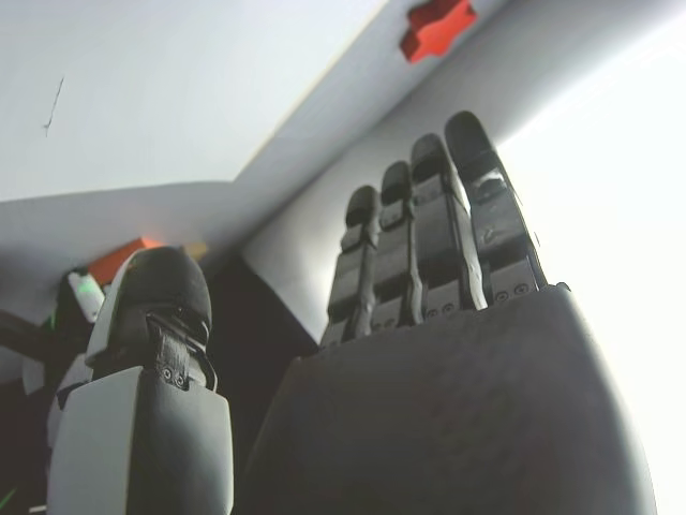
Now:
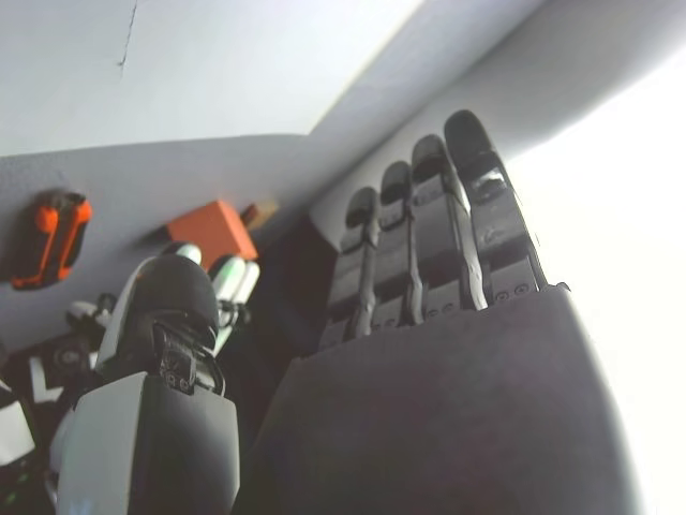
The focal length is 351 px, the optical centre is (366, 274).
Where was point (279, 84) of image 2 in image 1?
[201, 138]
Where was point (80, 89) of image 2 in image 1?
[5, 148]
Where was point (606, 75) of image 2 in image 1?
[488, 128]
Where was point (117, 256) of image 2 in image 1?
[32, 307]
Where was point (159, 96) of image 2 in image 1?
[83, 151]
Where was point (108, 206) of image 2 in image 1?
[25, 255]
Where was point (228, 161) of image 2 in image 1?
[154, 206]
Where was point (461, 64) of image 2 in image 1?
[371, 118]
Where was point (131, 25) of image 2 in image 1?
[57, 94]
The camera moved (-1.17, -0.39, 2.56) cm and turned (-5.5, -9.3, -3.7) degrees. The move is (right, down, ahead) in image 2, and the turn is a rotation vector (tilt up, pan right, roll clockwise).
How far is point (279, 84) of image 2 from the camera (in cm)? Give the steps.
Match in image 1: (201, 138)
Lens distortion: small
Corrected for the turn = (201, 138) rotated by (5.5, 9.3, 3.7) degrees = (271, 99)
Parallax in y = 99 - 84 = 15 px
Pixels from centre = 99 - 274 = -175 px
Depth = (focal length * move down - pixels from centre * move ahead) / parallax = (351 * (-0.39) - (-175) * 2.56) / 15 = (-136.89 - (-448)) / 15 = 311.11 / 15 = 20.7 cm
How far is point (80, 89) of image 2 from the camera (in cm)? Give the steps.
Match in image 1: (5, 148)
Lens distortion: too large to triangulate
Depth ~ 14.7 cm
